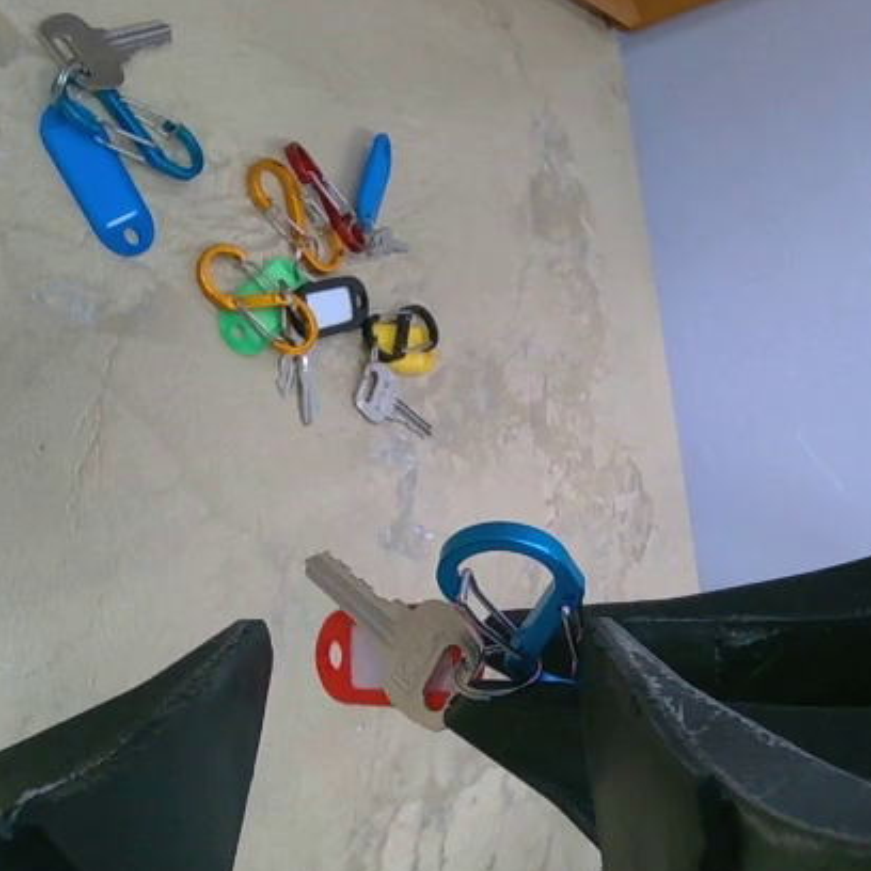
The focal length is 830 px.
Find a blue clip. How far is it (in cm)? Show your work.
Position in the image: (133, 116)
Edge pixels: (53, 91), (204, 162)
Span in the image = √((204 - 53)² + (162 - 91)²) = 167 px
Actual span ≈ 5.1 cm
Distance from the camera = focal length × actual span / span in the image = 830 × 5.1 / 167 = 25.3 cm
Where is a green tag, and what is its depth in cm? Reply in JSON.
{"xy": [242, 340], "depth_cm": 30.6}
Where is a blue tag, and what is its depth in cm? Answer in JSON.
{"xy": [97, 176], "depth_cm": 25.9}
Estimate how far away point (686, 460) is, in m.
0.69
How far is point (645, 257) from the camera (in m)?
0.63
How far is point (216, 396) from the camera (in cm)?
29.6
